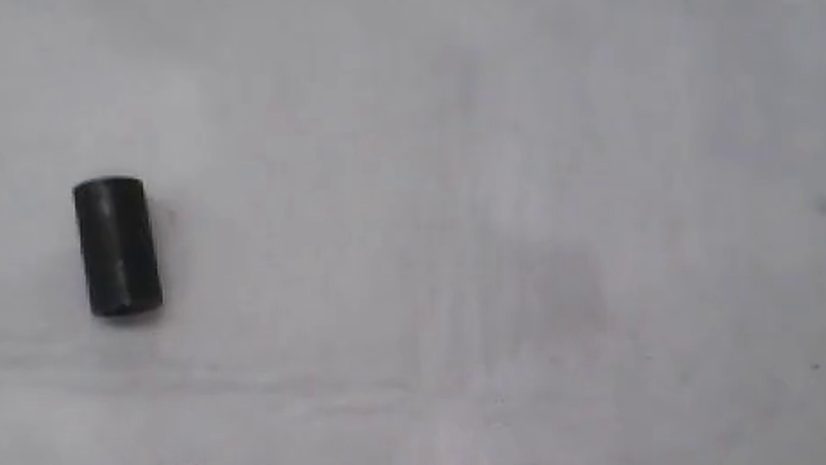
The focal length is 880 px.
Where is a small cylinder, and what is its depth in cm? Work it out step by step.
Pixel: (117, 245)
Edges: (106, 178), (128, 315)
Span in pixels = sqrt((128 - 106)**2 + (315 - 178)**2) = 139 px
Physical span ~ 3.6 cm
Depth = focal length * physical span / span in pixels = 880 * 3.6 / 139 = 22.8 cm
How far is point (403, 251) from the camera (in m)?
0.262
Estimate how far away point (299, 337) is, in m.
0.250
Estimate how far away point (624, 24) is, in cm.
29.5
